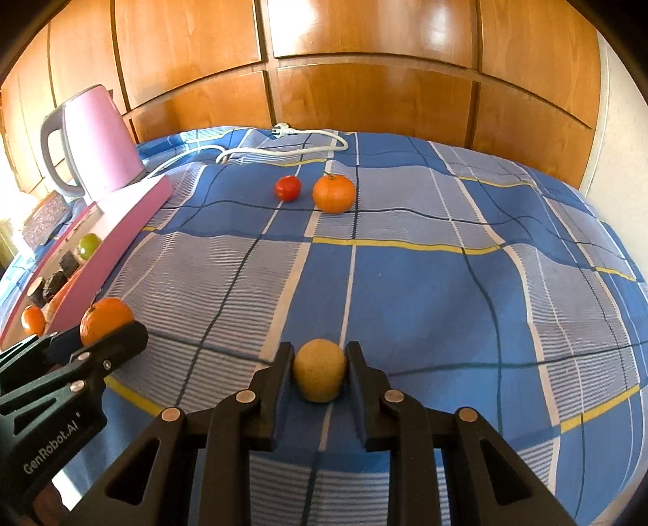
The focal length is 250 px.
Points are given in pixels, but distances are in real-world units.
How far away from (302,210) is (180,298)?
5.39 inches

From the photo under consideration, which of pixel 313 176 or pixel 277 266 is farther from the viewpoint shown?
pixel 313 176

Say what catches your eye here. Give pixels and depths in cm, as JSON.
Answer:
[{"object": "small round yellow-brown fruit", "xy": [320, 375], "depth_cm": 10.1}, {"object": "small red tomato", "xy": [288, 188], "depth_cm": 23.5}]

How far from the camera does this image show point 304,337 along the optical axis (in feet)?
0.45

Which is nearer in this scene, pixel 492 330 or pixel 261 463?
pixel 261 463

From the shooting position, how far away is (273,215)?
8.97 inches

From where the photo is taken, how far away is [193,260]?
0.622ft

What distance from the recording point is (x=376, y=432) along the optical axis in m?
0.07

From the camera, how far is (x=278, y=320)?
0.477 ft

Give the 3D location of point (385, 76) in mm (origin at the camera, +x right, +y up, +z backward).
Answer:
(118, 362, -316)

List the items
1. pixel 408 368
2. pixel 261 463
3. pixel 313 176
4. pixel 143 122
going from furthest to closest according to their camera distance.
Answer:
pixel 143 122
pixel 313 176
pixel 408 368
pixel 261 463

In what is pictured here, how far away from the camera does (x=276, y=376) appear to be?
0.09 m

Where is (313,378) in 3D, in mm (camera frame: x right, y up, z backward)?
(-2, -41, -101)

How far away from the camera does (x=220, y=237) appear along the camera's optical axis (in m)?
0.21

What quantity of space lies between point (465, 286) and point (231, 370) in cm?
15.8

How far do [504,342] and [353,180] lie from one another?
0.730 feet

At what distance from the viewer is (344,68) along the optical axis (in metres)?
0.32

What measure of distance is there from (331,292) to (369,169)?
7.78 inches
